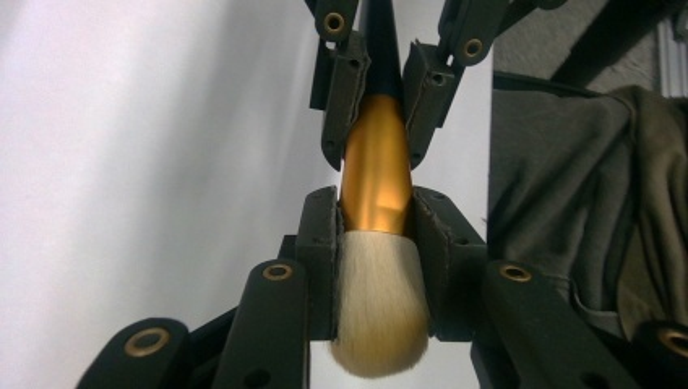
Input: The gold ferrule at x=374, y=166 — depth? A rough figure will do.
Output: Close to 10 centimeters.
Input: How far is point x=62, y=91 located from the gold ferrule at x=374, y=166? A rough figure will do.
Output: That's roughly 18 centimeters.
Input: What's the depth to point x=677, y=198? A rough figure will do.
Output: Somewhere near 26 centimeters.
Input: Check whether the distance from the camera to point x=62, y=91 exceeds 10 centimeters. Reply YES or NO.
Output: YES
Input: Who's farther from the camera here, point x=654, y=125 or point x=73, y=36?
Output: Point x=654, y=125 is the more distant one.
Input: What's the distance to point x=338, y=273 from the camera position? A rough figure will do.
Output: That's 7 centimeters.
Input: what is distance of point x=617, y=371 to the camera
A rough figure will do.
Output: I'd say 5 centimeters.
